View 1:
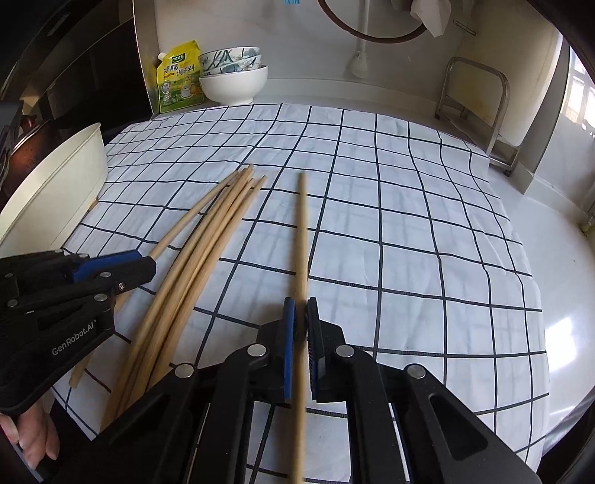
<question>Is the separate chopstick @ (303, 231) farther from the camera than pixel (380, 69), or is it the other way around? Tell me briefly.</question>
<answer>The more distant is pixel (380, 69).</answer>
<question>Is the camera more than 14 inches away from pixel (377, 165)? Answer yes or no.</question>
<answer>no</answer>
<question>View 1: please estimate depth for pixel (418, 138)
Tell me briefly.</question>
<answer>The depth is 9.8 inches.</answer>
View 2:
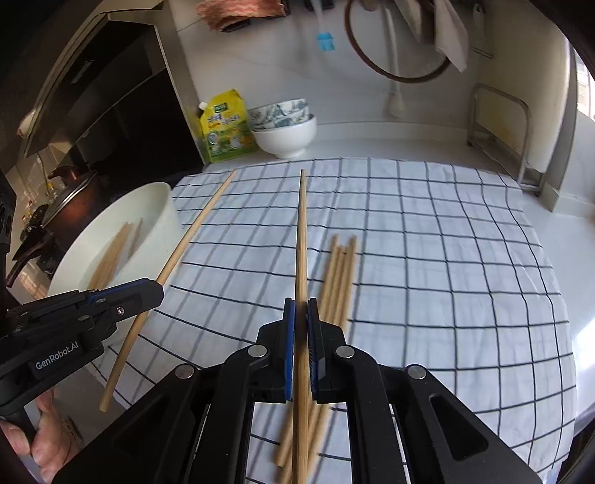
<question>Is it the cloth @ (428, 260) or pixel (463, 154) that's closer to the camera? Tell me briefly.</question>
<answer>The closer one is the cloth @ (428, 260).</answer>
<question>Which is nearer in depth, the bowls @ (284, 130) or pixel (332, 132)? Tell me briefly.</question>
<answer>The bowls @ (284, 130) is in front.</answer>
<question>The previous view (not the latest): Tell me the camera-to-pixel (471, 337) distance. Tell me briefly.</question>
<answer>Close to 4.4 inches.</answer>
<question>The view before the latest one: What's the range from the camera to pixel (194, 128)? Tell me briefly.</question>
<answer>Close to 11.6 inches.</answer>
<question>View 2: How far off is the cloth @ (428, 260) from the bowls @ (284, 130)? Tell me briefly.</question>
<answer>About 12.8 inches.</answer>
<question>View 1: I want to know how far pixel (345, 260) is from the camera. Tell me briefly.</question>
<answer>Depth: 5.9 inches.</answer>
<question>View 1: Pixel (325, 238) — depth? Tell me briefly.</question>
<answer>The depth is 6.3 inches.</answer>
